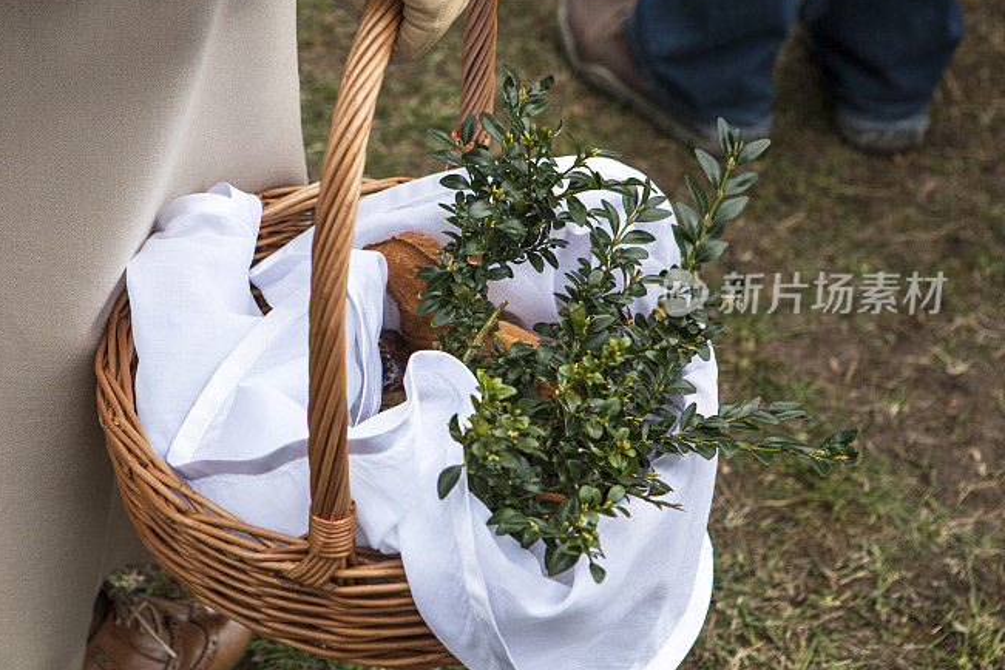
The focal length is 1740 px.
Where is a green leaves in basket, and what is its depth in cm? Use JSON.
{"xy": [595, 351], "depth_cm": 97.0}
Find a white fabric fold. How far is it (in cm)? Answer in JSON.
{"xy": [405, 446], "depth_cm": 94.5}
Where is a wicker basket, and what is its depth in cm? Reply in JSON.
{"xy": [318, 561], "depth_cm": 90.9}
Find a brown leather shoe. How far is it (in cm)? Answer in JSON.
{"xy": [615, 60], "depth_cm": 189.9}
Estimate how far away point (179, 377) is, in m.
1.00
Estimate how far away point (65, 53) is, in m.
0.93
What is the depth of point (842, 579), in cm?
142.8
